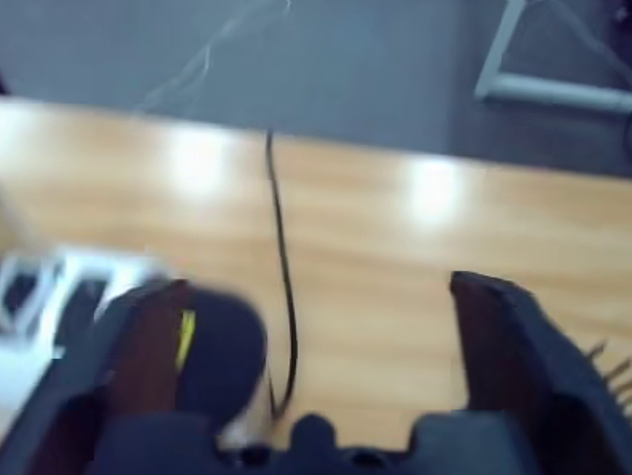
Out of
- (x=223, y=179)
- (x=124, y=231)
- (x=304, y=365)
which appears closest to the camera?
(x=304, y=365)

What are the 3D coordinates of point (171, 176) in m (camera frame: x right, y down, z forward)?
(-0.181, -0.075, 0.604)

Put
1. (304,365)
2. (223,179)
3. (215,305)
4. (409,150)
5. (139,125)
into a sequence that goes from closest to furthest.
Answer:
1. (215,305)
2. (304,365)
3. (223,179)
4. (139,125)
5. (409,150)

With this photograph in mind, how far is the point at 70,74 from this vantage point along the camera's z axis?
1.89 meters

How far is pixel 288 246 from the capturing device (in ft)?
1.79

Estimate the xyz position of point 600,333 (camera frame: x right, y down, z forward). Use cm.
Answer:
(29.8, 10.0, 48.7)

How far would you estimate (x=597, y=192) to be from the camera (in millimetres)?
598

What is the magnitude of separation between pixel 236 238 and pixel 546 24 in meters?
2.03

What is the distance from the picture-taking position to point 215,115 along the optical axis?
176.7cm

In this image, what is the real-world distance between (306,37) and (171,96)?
23.80 inches

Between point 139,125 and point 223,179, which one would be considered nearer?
point 223,179

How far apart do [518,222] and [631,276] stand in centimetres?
13.4

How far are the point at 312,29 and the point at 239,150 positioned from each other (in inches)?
63.14

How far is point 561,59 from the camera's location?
194.7 cm

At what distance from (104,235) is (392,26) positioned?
1834mm

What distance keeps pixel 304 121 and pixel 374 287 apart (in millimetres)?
1324

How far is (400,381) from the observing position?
454mm

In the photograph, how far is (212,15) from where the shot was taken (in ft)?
6.90

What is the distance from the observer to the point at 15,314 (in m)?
0.24

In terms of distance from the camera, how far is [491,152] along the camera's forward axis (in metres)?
1.68

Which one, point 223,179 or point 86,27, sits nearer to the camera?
point 223,179

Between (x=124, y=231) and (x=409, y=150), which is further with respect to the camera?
(x=409, y=150)

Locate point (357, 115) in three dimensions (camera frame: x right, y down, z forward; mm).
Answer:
(148, -430, 1774)
